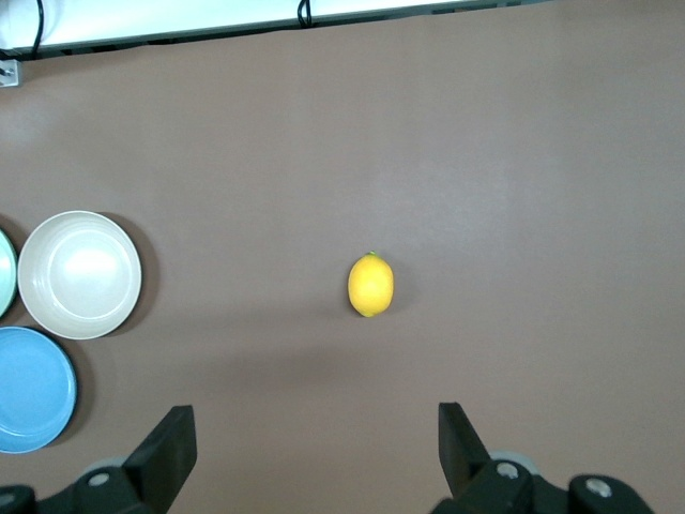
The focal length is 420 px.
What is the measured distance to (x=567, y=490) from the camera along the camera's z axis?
100 mm

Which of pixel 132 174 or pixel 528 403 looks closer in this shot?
pixel 528 403

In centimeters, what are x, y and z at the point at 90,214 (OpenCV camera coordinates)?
(-38.9, -6.7, 62.9)

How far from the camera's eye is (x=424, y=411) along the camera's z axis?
62.1 centimetres

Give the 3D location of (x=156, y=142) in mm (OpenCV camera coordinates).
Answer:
(-295, -182, 646)

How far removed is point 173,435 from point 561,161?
634 mm

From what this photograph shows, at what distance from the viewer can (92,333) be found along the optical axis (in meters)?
0.631

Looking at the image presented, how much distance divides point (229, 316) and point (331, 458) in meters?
0.268

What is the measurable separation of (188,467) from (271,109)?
57.8cm

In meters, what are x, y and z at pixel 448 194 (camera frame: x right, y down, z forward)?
(0.155, -0.096, 0.616)

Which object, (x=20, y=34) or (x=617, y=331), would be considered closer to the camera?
(x=617, y=331)

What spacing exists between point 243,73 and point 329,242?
294 mm

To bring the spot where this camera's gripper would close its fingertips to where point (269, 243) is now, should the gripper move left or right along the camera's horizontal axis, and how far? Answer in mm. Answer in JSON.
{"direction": "left", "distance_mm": 105}

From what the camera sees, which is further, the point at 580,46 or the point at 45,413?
the point at 45,413

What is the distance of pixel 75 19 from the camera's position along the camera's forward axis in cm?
64.5

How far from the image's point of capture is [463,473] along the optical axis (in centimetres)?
11.7

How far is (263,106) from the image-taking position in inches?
24.98

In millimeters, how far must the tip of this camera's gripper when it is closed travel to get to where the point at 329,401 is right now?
493

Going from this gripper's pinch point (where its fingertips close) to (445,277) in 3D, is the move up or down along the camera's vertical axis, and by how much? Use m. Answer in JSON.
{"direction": "up", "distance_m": 0.031}

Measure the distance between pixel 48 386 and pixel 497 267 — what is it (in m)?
0.725

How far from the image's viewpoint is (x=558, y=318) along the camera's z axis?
606 mm

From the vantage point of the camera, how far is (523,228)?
1.996ft

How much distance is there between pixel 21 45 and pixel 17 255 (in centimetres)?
33.0

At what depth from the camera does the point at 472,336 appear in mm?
615

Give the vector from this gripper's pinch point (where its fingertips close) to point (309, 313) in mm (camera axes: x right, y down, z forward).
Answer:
(-43, 23, 468)
